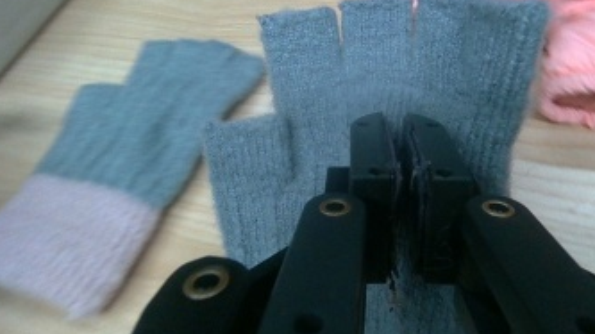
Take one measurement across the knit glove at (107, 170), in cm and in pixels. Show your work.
Physical size ≈ 15.4 cm
Opposite edges: (26, 292), (194, 42)
Apparent size = √((194 − 26)² + (292 − 42)²) = 301 px
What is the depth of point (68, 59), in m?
0.267
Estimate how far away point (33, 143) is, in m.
0.233
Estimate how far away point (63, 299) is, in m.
0.168
